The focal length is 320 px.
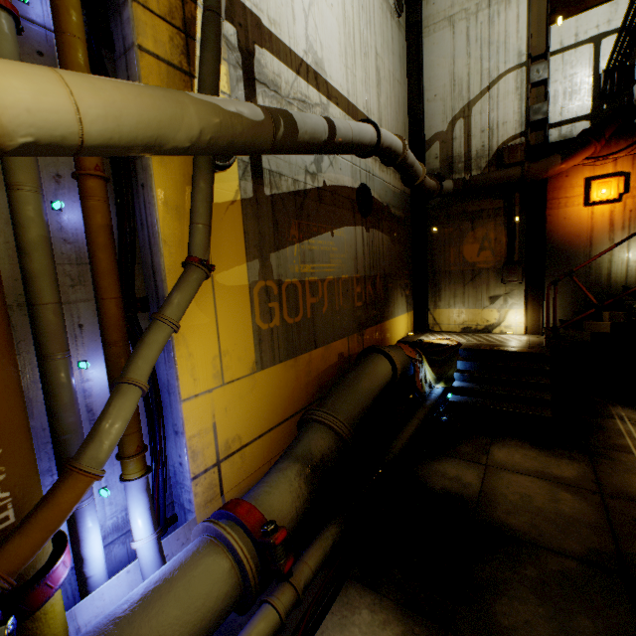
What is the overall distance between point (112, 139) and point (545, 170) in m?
10.3

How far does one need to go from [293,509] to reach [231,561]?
0.91 meters

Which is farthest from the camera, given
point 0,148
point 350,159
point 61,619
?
point 350,159

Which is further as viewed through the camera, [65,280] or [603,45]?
[603,45]

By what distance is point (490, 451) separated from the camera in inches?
231

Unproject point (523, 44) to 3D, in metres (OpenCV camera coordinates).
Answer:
(5.83, -7.78, 9.04)

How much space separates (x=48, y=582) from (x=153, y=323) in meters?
2.31

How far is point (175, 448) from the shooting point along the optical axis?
4.16m

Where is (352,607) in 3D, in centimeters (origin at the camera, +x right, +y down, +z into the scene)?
(35, 299, 328)

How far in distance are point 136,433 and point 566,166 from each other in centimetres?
1126

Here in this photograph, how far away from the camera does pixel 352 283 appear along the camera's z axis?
7.68 m

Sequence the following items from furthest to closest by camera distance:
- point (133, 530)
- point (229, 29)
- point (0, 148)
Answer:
point (229, 29), point (133, 530), point (0, 148)

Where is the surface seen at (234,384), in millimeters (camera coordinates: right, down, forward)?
(-1232, 969, 4664)

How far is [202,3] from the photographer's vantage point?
4.11 m

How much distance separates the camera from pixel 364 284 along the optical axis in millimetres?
8219

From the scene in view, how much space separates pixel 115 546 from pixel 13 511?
1.75 metres

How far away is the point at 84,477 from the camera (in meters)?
2.56

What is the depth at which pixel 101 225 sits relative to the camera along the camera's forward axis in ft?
10.6

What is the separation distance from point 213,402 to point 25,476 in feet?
6.58

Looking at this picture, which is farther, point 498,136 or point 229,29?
point 498,136

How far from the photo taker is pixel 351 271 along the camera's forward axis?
25.0 feet

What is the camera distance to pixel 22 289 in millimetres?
3049

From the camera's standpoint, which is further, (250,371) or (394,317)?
(394,317)
